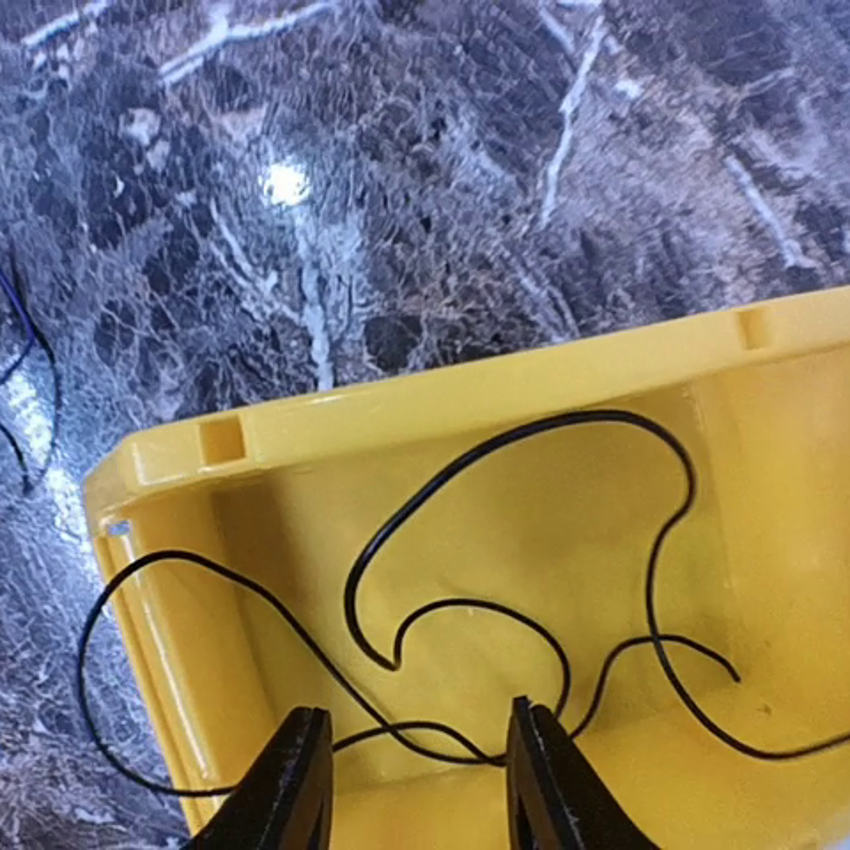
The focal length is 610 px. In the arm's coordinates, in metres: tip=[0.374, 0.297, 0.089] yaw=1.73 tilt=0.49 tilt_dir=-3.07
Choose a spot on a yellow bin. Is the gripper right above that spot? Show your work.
Yellow bin: pixel (788, 461)
Spot straight below the gripper: (408, 622)
Gap right in the image ≈ 0.088 m
Gap up in the image ≈ 0.045 m
Image right, in the arm's axes = (cos(yaw), sin(yaw)) = (cos(1.73), sin(1.73)) = (-0.159, 0.987)
Image up, in the arm's axes = (-sin(yaw), cos(yaw)) = (-0.987, -0.159)
Move = gap right × image right + gap up × image up = 0.088 × (-0.159, 0.987) + 0.045 × (-0.987, -0.159) = (-0.058, 0.080) m
Goal = tip + move = (0.374, 0.297) + (-0.058, 0.080) = (0.316, 0.377) m
Length of the move = √((-0.058)² + 0.080²) = 0.099 m
Lined up (within 0.02 m)? 0.099 ≥ 0.02, so no
